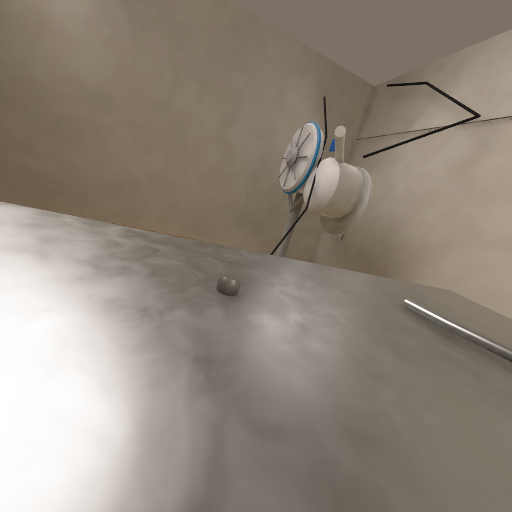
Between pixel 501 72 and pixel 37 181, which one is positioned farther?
pixel 37 181

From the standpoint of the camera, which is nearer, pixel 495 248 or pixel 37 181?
pixel 495 248

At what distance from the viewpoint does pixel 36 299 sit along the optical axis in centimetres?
22.6

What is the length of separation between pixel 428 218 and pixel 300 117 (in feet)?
6.223

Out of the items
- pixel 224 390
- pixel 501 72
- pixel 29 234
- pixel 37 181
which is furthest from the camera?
pixel 37 181

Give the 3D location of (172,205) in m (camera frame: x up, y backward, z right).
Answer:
(0.623, -2.811, -1.030)

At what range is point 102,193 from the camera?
8.403ft

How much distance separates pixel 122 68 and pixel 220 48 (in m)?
1.010

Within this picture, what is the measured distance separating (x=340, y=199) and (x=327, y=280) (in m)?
1.493

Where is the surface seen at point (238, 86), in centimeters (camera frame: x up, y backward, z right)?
(190.6, -256.3, -19.7)

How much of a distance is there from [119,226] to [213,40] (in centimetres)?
285.6

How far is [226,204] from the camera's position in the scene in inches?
117.81

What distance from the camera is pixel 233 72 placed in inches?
98.57

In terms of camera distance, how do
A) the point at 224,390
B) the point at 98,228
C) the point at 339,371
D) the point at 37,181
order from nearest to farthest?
the point at 224,390
the point at 339,371
the point at 98,228
the point at 37,181

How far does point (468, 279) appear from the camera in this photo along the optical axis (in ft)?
5.724

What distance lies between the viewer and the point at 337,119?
300.5cm

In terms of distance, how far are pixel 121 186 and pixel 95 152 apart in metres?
0.393

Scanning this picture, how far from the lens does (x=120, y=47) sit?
2.181 m

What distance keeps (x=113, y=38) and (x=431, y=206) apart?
11.012 feet

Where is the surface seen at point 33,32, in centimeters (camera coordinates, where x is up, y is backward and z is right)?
(195.5, -199.4, -194.6)

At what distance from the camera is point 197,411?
168 millimetres

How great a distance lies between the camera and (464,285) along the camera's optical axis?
176.1 cm

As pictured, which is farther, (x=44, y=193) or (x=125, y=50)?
(x=44, y=193)
